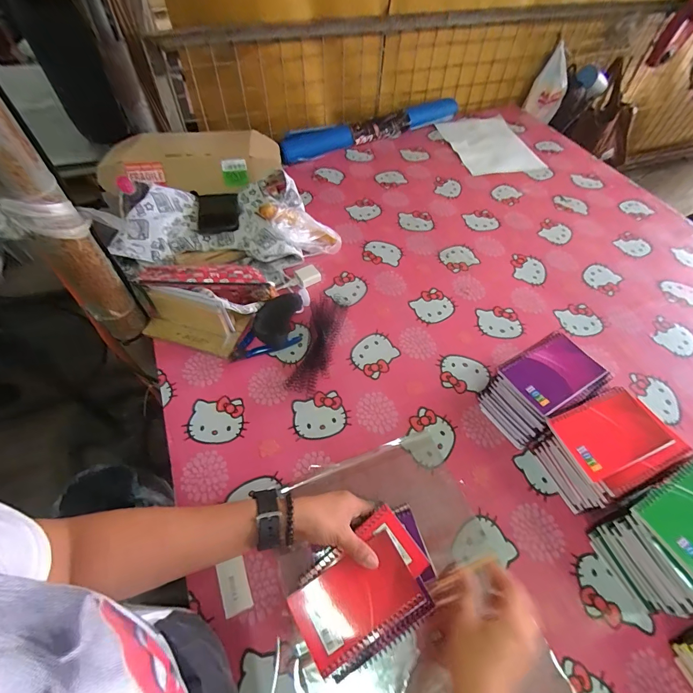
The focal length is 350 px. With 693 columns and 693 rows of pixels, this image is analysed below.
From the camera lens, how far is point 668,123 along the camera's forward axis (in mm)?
1588

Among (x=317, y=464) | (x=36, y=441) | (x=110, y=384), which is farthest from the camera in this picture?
(x=110, y=384)

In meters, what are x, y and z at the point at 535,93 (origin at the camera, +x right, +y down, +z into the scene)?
(0.627, -0.843, 1.171)

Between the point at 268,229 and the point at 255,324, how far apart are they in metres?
0.206

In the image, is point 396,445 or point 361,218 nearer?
point 396,445

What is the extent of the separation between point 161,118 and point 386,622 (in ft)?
3.720

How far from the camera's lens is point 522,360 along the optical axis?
488 millimetres

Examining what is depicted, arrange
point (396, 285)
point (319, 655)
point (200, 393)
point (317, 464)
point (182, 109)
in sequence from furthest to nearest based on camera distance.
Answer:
point (182, 109), point (396, 285), point (200, 393), point (317, 464), point (319, 655)

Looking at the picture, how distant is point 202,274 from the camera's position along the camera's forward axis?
57.1cm

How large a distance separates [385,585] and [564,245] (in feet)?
2.506

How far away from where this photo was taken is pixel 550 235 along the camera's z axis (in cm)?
79.6

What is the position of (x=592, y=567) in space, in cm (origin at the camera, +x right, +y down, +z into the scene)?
(30.3, 27.2, 43.4)

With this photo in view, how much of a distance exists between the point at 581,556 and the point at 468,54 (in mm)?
1256

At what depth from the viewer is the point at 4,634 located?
0.574ft

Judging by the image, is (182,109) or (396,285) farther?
(182,109)

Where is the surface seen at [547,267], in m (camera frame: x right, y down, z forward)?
(0.420, -0.164, 0.734)

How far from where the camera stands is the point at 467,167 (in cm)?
95.4

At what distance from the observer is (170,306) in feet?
1.904

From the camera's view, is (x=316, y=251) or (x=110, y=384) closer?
(x=316, y=251)

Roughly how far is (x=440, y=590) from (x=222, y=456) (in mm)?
327

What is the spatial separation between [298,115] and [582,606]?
48.35 inches

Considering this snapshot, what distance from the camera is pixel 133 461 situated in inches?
51.27

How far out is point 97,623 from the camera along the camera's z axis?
210mm
